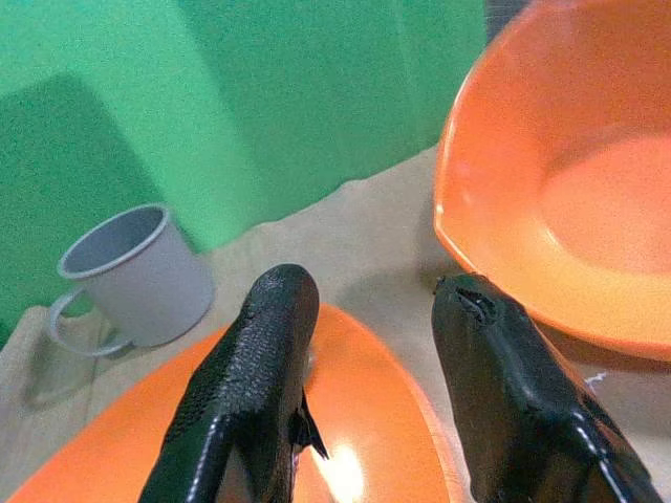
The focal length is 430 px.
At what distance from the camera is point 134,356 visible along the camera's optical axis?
1.015 feet

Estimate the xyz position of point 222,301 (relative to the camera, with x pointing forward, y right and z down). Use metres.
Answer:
(0.329, -0.087, 0.037)

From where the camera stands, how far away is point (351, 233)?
342 mm

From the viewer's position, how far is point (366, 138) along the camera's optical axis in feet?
1.28

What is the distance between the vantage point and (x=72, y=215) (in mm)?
342

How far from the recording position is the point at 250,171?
14.63 inches

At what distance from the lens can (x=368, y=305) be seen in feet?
0.90

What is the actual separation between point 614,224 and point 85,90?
0.35 metres

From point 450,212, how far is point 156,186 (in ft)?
0.81

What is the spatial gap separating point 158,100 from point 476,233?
0.830 feet

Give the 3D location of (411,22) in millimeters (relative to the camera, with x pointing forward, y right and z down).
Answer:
(348, 61, -189)

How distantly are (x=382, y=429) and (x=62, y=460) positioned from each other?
0.16 meters

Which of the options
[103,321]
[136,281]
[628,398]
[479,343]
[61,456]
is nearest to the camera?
[479,343]

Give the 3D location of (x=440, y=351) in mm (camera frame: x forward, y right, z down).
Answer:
(96, 23, 22)

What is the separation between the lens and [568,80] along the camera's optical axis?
242 mm

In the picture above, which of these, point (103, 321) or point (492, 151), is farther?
point (103, 321)

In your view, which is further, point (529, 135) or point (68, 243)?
point (68, 243)

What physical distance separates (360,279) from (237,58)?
193 mm

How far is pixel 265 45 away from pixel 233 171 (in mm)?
104

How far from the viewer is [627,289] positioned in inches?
8.15

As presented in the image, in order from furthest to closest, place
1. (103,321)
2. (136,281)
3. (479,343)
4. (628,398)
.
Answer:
(103,321)
(136,281)
(628,398)
(479,343)

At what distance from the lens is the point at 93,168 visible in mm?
332

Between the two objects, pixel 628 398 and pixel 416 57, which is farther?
pixel 416 57
